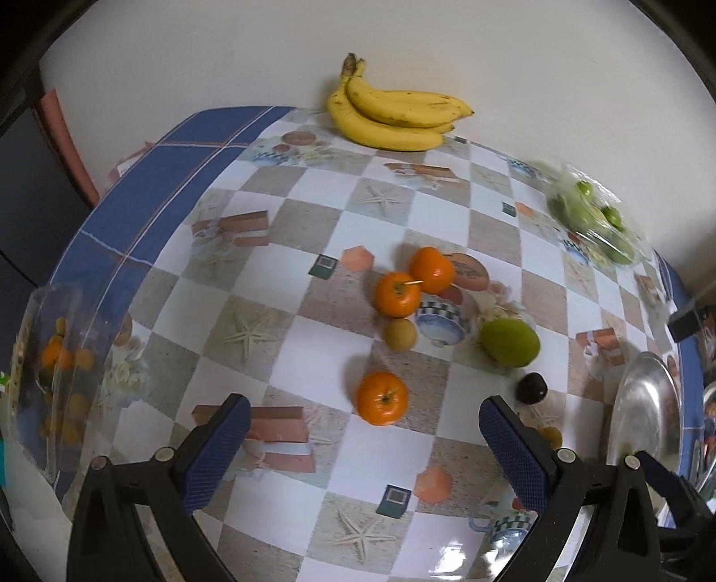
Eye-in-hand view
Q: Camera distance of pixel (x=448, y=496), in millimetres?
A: approx. 169 millimetres
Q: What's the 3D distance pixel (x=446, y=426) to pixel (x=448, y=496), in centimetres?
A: approx. 5.8 centimetres
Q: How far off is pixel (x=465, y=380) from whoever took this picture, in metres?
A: approx. 0.210 metres
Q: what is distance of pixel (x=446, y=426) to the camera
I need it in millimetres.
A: approx. 194 millimetres
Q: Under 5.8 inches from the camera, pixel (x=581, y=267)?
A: no
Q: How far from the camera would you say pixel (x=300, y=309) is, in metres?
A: approx. 0.226 metres
